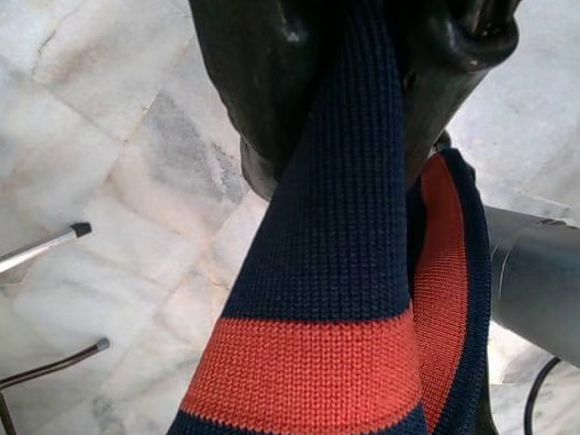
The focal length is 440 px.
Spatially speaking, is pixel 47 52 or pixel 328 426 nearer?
pixel 328 426

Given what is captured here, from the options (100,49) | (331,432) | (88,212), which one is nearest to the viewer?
(331,432)

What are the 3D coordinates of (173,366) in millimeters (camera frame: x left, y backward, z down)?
(287, -1084, 367)

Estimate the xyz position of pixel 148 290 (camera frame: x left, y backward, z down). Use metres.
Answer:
(0.313, -0.983, 0.163)

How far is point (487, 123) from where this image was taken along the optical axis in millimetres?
799

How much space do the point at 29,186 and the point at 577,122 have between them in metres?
1.068

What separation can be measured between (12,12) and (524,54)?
884mm

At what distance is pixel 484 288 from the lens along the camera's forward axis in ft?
0.338

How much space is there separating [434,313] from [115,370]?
114.8 cm

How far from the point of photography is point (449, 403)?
3.56 inches

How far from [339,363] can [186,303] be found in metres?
0.990

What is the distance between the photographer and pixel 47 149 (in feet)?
2.799

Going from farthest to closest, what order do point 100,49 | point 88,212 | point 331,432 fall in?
1. point 88,212
2. point 100,49
3. point 331,432

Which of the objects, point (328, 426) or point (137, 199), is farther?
point (137, 199)

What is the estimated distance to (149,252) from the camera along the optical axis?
3.090ft

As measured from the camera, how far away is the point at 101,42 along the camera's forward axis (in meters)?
0.774

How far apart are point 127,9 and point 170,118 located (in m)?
0.192

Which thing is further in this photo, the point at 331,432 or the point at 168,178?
the point at 168,178

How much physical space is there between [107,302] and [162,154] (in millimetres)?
381

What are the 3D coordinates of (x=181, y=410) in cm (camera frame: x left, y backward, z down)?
(1.6, -6.3, 2.8)

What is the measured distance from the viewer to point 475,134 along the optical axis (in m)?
0.807

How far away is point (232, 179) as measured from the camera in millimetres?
882

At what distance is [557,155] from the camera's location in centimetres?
82.3
